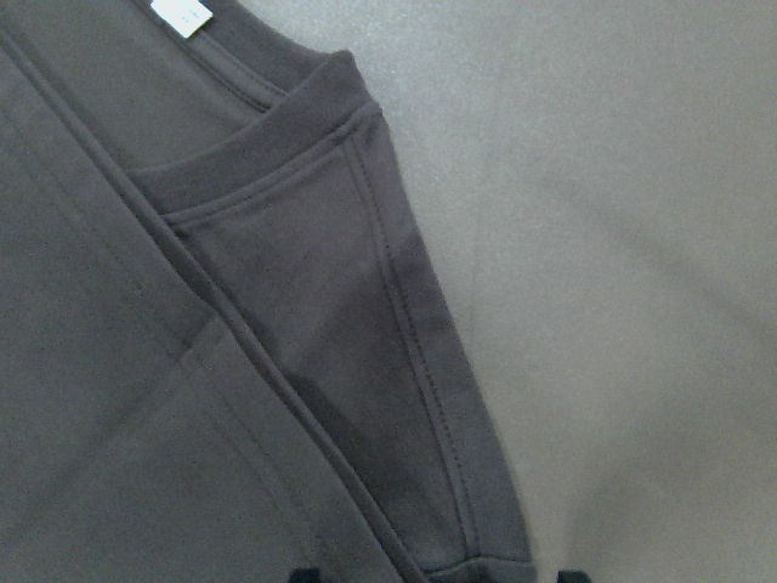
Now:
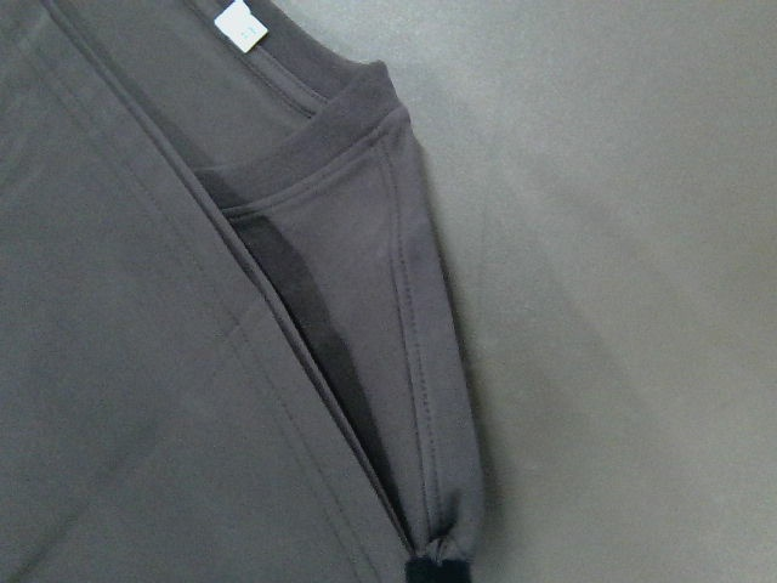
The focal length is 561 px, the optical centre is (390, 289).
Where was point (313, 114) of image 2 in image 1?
[268, 108]
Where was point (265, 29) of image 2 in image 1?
[209, 13]
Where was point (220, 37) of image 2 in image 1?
[157, 21]
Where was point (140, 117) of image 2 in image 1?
[64, 113]
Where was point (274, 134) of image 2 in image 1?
[220, 129]
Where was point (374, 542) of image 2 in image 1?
out of view
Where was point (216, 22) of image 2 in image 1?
[153, 5]
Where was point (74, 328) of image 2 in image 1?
out of view
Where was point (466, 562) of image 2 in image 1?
out of view
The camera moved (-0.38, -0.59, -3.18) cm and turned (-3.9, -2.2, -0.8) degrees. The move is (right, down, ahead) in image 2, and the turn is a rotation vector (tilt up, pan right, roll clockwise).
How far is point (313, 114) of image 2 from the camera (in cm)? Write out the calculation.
Match in image 1: (268, 108)
Lens distortion: small
Corrected for the turn = (268, 108) rotated by (3.9, 2.2, 0.8) degrees = (290, 65)
Disparity in y = 65 - 114 = -49 px
Pixels from centre = 65 - 289 = -224 px
Depth = (focal length · move down - pixels from centre · move ahead) / disparity = (561 · (-0.59) - (-224) · (-3.18)) / (-49) = (-330.99 - 712.32) / (-49) = -1043.31 / (-49) = 21.3 cm
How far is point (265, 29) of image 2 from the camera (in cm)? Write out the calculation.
Match in image 1: (209, 13)
Lens distortion: small
Corrected for the turn = (209, 13) rotated by (3.9, 2.2, 0.8) degrees = (231, -35)
Disparity in y = -35 - 29 = -64 px
Pixels from centre = -35 - 289 = -324 px
Depth = (focal length · move down - pixels from centre · move ahead) / disparity = (561 · (-0.59) - (-324) · (-3.18)) / (-64) = (-330.99 - 1030.32) / (-64) = -1361.31 / (-64) = 21.3 cm
